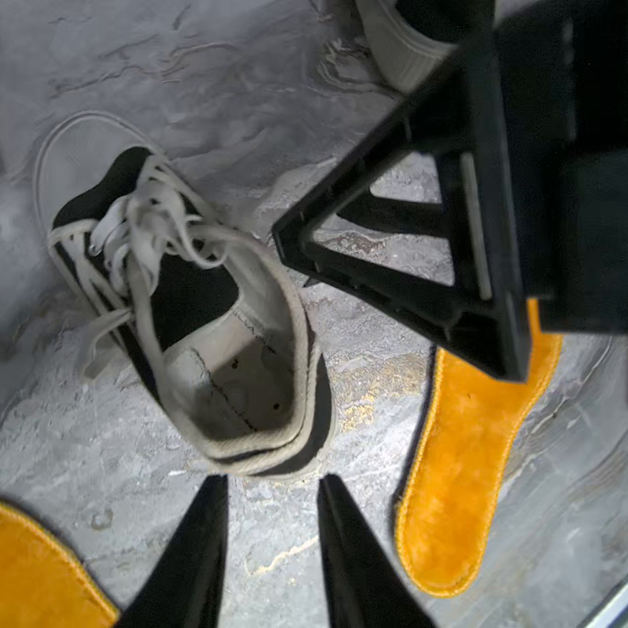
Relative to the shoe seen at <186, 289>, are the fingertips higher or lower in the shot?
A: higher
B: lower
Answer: B
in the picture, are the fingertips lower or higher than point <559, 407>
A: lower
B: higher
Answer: A
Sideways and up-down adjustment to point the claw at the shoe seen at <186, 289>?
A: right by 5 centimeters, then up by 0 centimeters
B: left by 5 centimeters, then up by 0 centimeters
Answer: B
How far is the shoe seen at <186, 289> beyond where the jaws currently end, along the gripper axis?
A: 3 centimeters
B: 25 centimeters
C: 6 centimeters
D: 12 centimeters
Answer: D
